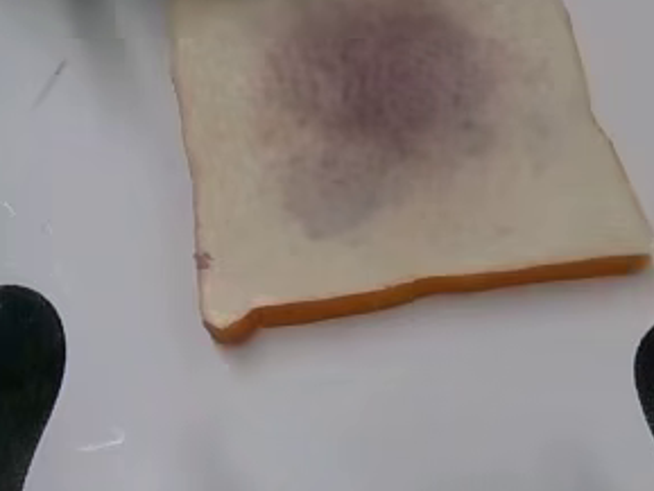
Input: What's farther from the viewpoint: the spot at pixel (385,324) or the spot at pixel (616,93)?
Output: I think the spot at pixel (616,93).
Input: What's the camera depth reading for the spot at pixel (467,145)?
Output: That's 22.8 cm.
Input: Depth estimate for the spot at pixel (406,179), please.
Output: It's roughly 22.2 cm from the lens.
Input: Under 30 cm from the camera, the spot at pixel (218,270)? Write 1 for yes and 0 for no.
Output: 1
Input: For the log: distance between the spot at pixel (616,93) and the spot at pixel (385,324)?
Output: Somewhere around 9.4 cm.
